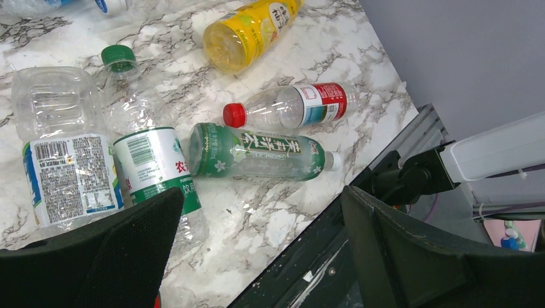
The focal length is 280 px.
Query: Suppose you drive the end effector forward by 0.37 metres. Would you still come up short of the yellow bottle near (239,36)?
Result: No.
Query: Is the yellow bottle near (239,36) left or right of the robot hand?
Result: Left.
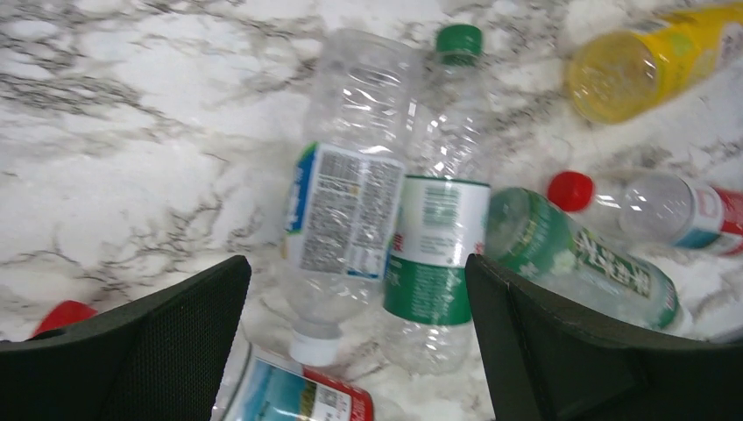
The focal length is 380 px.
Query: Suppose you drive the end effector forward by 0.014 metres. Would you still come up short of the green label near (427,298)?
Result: Yes.
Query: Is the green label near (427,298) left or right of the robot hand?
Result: Right.
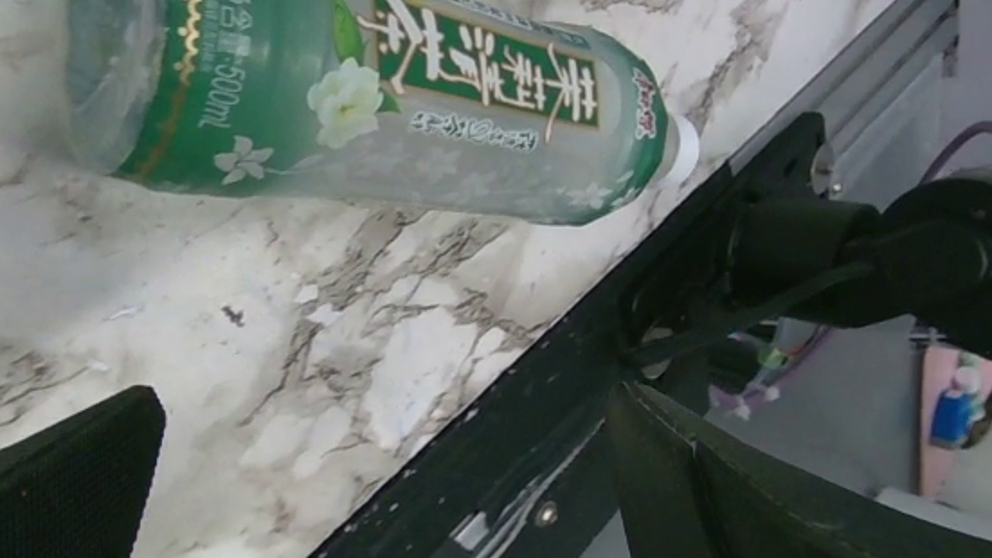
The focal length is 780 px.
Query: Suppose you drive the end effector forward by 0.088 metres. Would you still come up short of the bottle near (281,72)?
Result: No.
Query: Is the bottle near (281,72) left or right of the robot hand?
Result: Left.
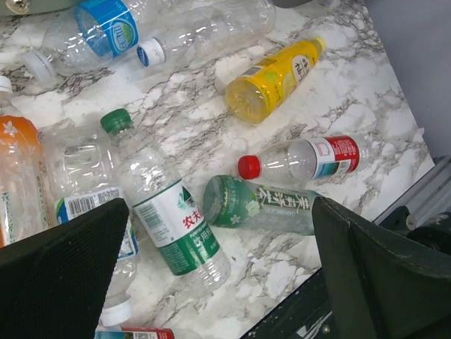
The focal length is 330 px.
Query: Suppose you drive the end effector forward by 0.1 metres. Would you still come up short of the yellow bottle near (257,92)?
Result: Yes.
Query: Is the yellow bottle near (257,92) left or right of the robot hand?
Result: Right.
